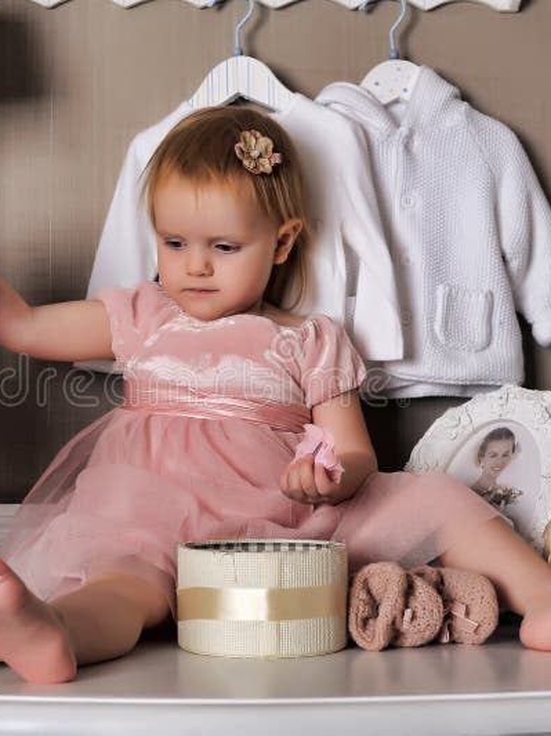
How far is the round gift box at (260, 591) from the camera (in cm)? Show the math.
Endpoints: (175, 599), (347, 599)
Physical size ≈ 15.0 cm
Size in the image = 347 - 175 = 172 px
Focal length ≈ 1290 px
Distance = focal length * physical size / size in the image = 1290 * 15.0 / 172 = 112.5 cm
